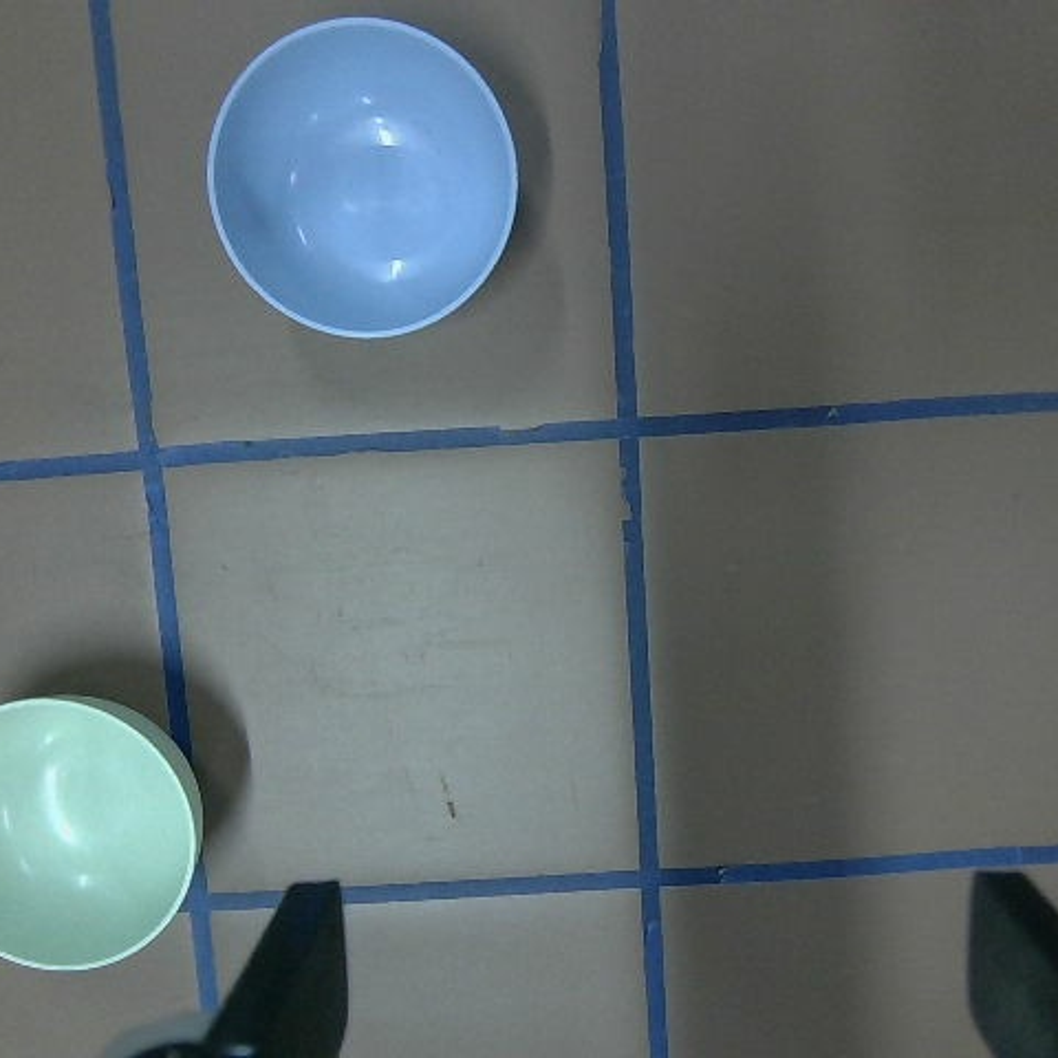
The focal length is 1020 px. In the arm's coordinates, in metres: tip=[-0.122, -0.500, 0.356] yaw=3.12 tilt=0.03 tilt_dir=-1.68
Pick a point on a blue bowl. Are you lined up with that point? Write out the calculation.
Blue bowl: pixel (360, 177)
Going straight down, the gripper lands at: (598, 583)
Error right in the image: about -0.109 m
Error up in the image: about 0.201 m
Image right, in the arm's axes = (cos(yaw), sin(yaw)) = (cos(3.12), sin(3.12)) = (-1.000, 0.022)
Image up, in the arm's axes = (-sin(yaw), cos(yaw)) = (-0.022, -1.000)
Move = error right * image right + error up * image up = -0.109 * (-1.000, 0.022) + 0.201 * (-0.022, -1.000) = (0.105, -0.203) m
New position = tip + move = (-0.122, -0.500) + (0.105, -0.203) = (-0.017, -0.703) m
Distance to move = sqrt(0.105^2 + (-0.203)^2) = 0.229 m
Lined up (within 0.02 m)? 0.229 >= 0.02, so no
